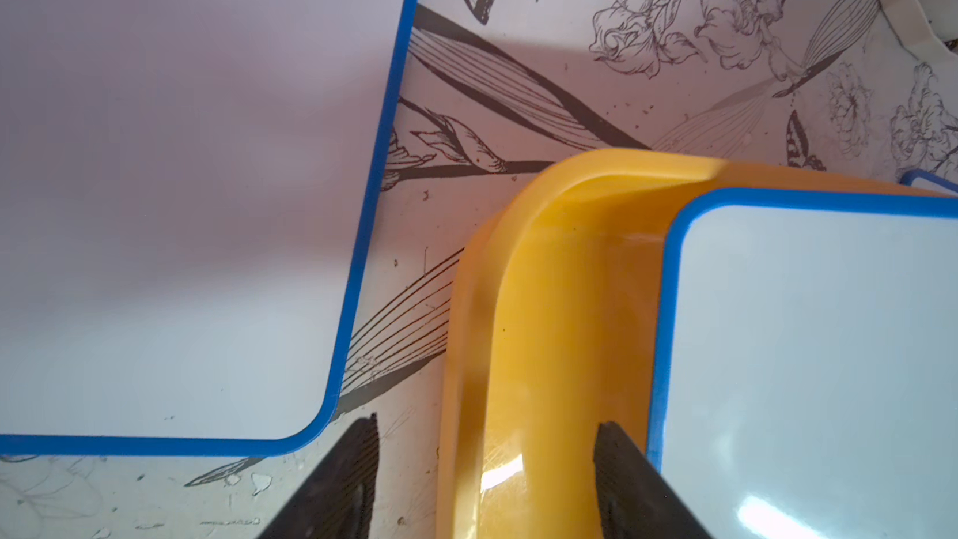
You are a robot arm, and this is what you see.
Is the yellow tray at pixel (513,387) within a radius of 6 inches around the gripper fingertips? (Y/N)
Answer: Y
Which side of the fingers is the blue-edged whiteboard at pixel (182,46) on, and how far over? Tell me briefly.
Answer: Maybe 4.3 inches left.
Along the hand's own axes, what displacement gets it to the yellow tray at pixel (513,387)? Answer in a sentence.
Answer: You'd move 0.4 inches right, 2.3 inches down and 2.7 inches forward.
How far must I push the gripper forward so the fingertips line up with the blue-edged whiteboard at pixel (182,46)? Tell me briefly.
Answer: 3.5 inches more.
